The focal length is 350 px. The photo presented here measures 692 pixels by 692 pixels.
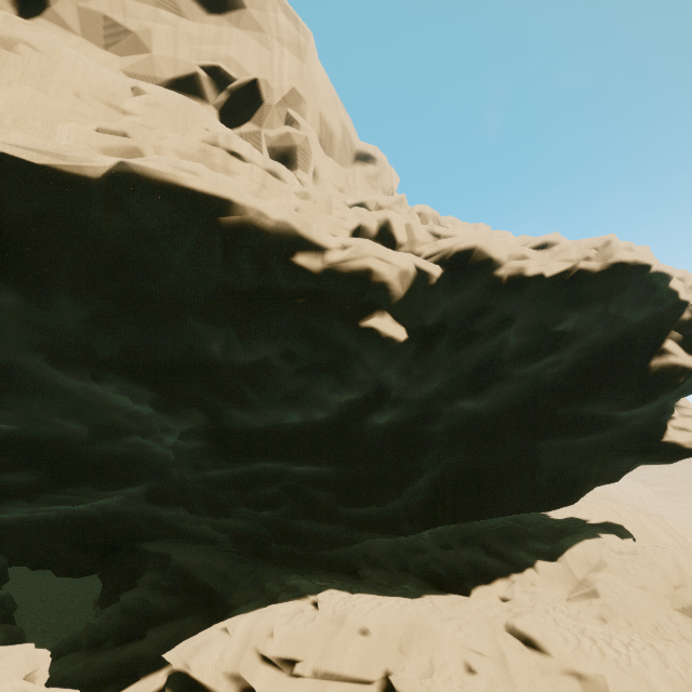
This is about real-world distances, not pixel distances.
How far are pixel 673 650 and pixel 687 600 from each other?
8.50 feet

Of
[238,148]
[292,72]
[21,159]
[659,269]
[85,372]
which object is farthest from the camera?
[292,72]

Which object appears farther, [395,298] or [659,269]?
[659,269]

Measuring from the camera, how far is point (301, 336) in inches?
280

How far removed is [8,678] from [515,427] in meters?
12.2

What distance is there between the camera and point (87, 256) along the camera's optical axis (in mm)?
5867

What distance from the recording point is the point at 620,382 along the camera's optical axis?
10.5 m

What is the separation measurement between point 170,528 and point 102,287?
11064 mm

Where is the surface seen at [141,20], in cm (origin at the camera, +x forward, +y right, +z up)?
(1748, -1035, 1647)

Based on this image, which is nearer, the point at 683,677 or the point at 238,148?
the point at 683,677

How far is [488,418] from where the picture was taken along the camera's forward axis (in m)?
11.5

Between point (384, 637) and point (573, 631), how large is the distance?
369 cm

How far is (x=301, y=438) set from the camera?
29.4 feet

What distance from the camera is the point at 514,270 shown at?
8008 mm

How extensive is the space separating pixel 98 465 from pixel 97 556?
663 cm

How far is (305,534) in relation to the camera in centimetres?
1170

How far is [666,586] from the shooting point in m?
8.05

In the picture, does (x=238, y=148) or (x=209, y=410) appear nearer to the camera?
(x=209, y=410)

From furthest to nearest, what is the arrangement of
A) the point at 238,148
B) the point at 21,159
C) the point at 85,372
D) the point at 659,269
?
the point at 238,148, the point at 659,269, the point at 85,372, the point at 21,159

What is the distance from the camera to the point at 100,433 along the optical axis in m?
9.13

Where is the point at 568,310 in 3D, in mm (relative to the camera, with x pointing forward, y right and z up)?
(9000, 5780, 914)

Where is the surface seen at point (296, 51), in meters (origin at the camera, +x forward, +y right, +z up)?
(20.23, -2.88, 17.23)

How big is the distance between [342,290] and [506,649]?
7355 millimetres
